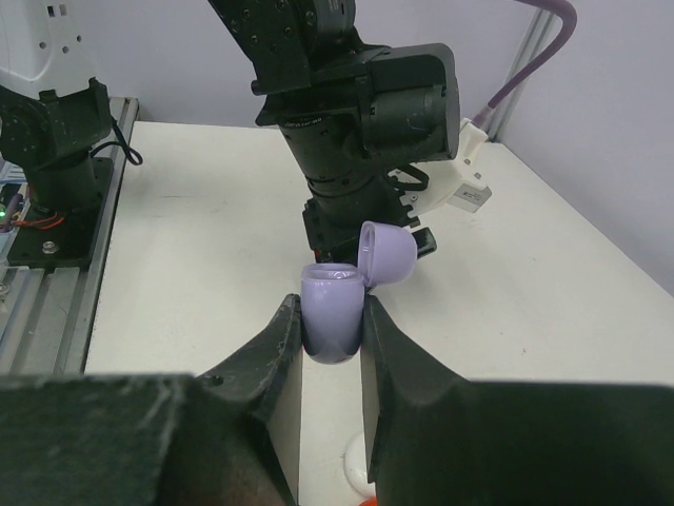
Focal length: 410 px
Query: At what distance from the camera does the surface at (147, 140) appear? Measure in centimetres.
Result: 59.7 cm.
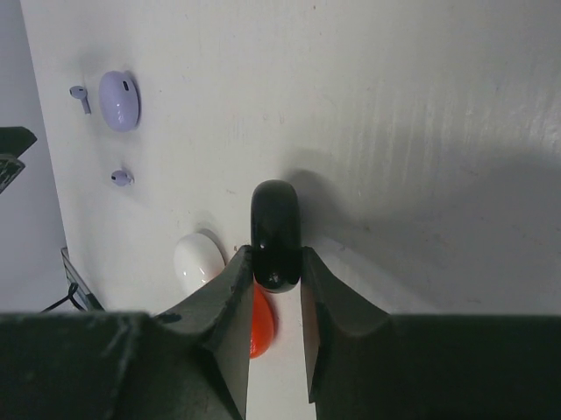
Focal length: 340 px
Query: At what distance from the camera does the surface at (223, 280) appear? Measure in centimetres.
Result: 10.2 cm.
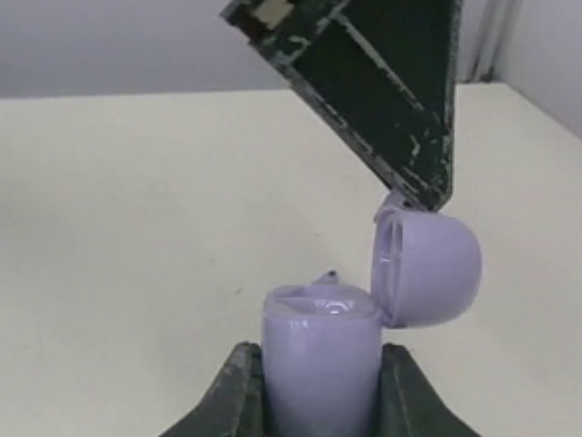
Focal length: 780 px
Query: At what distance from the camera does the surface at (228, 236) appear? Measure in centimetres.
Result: 54.7 cm.
